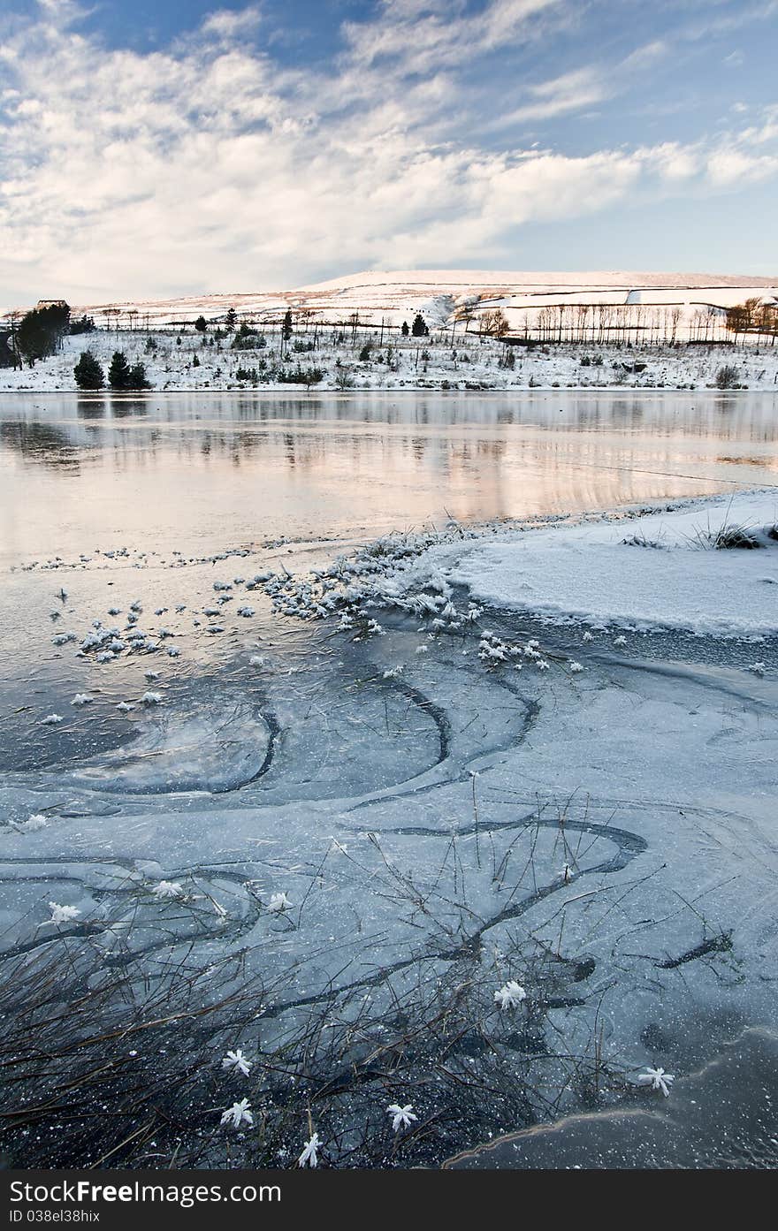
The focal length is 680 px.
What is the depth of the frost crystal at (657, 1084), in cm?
188.2
